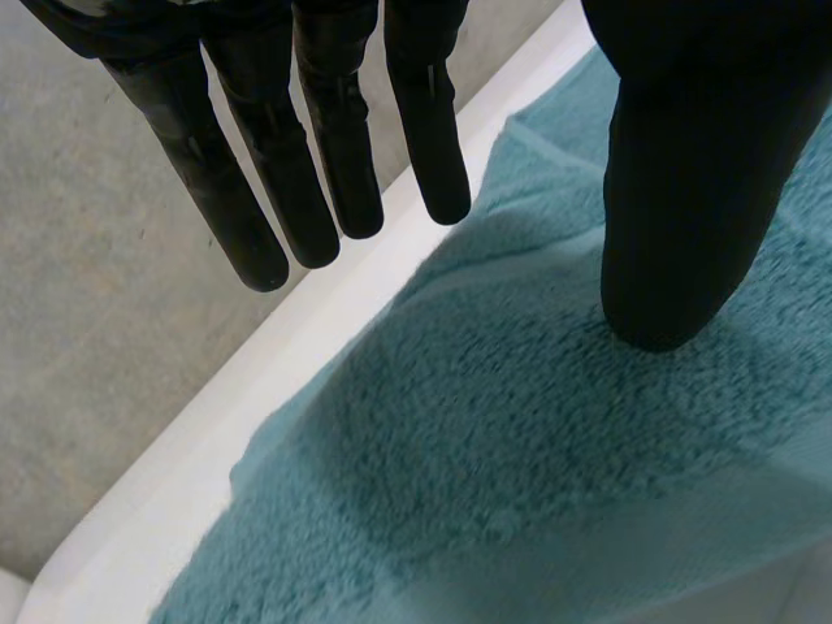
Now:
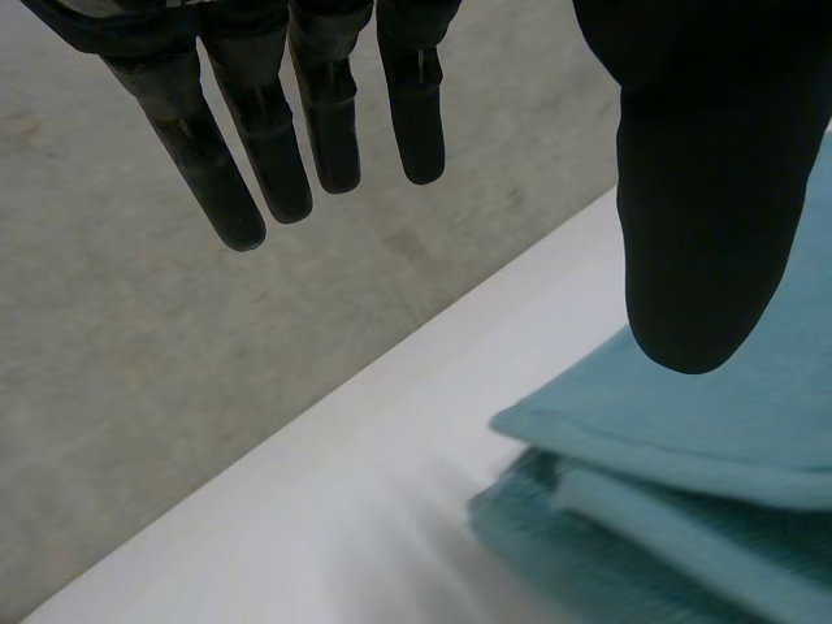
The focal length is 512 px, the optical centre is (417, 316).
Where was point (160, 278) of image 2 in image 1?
[99, 171]
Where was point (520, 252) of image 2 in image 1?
[476, 91]
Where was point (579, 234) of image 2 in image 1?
[533, 54]
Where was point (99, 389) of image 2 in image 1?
[65, 303]
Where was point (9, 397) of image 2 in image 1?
out of view
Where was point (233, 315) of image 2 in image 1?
[190, 200]
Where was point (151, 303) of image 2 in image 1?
[96, 200]
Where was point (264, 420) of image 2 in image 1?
[252, 307]
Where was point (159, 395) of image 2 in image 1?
[133, 299]
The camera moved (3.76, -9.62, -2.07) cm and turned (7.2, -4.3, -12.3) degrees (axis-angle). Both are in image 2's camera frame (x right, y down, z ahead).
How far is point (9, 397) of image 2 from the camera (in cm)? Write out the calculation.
Match in image 1: out of view, so can't triangulate
Depth by eye ≈ 51.2 cm
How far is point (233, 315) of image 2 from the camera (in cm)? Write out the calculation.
Match in image 1: (190, 200)
Lens distortion: small
With the camera's turn undone = (190, 200) rotated by (-7.2, 4.3, 12.3) degrees = (261, 229)
Parallax in y = 229 − 315 = -86 px
Pixels from centre = 229 − 316 = -87 px
Depth = (focal length × move down − pixels from centre × move ahead) ÷ parallax = (512 × (-9.62) − (-87) × (-2.07)) ÷ (-86) = (-4925.44 − 180.09) ÷ (-86) = -5105.53 ÷ (-86) = 59.4 cm
